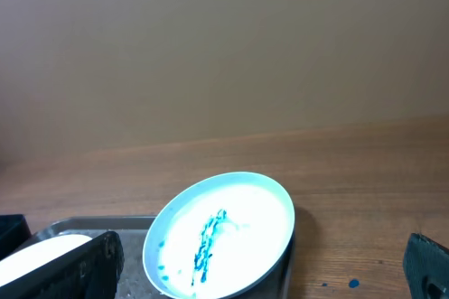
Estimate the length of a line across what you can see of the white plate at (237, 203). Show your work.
Real size: about 18.0 cm
Opposite edges: (152, 282), (286, 192)
Size in the image = sqrt((286 - 152)^2 + (282 - 192)^2) = 161 px
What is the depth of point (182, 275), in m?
0.32
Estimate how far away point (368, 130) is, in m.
0.56
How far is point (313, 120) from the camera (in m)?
0.62
